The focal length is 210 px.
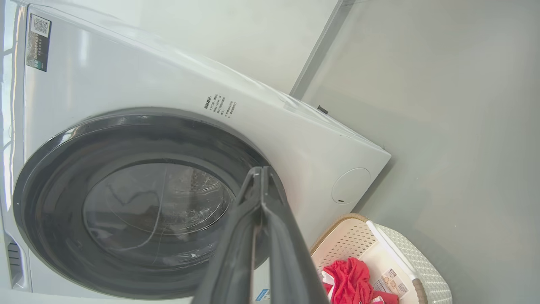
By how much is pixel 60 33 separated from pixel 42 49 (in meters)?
0.033

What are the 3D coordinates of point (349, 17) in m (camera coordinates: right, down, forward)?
(0.353, -0.671, 0.907)

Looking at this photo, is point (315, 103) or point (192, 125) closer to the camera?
point (192, 125)

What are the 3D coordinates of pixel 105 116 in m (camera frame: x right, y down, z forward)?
(-0.234, -0.074, 0.291)

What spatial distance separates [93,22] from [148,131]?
0.156 meters

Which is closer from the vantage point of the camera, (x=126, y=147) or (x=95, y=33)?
(x=95, y=33)

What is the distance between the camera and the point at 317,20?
2.814ft

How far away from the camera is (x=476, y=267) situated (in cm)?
33.9

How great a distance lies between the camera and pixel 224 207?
0.504m

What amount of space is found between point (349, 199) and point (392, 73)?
0.408 metres

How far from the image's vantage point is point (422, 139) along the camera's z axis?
488 mm

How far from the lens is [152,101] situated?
12.51 inches

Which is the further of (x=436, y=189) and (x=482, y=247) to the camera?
(x=436, y=189)

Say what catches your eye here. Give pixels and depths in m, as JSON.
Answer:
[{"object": "basket", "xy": [405, 258], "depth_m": 0.321}]

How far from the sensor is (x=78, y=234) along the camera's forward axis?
39.1cm

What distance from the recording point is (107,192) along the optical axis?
0.382m

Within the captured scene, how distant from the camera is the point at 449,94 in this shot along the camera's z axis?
17.93 inches

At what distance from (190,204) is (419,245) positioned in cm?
51.4
